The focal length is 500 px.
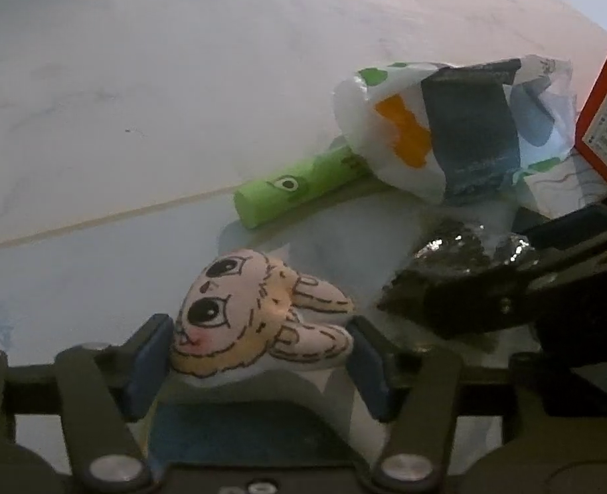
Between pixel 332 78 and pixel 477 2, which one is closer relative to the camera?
pixel 332 78

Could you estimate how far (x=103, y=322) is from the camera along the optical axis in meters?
0.158

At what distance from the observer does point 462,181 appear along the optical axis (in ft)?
0.633

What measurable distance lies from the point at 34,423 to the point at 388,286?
12.9 centimetres

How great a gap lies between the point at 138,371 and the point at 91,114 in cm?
17.6

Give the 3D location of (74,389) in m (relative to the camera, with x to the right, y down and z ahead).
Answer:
(-0.040, 0.026, 0.077)

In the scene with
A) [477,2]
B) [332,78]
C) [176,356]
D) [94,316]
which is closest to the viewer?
[176,356]

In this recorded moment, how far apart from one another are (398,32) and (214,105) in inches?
6.44

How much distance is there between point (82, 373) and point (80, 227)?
0.113 metres

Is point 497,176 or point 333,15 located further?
point 333,15

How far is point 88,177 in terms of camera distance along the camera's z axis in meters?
0.197

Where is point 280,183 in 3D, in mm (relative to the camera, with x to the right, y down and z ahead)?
(-9, -25, 187)

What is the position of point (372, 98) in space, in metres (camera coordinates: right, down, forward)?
(0.026, -0.056, 0.176)

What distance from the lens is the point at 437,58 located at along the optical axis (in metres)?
0.305

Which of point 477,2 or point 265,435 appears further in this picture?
point 477,2

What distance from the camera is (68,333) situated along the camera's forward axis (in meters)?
0.153

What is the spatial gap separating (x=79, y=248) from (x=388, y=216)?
0.127 m

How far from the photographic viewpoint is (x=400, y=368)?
9.8 cm

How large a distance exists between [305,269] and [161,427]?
78 mm

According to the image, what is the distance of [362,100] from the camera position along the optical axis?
0.178 metres

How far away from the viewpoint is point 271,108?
0.245 m

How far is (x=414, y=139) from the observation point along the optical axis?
0.183 m

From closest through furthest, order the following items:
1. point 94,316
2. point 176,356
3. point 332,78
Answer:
point 176,356, point 94,316, point 332,78
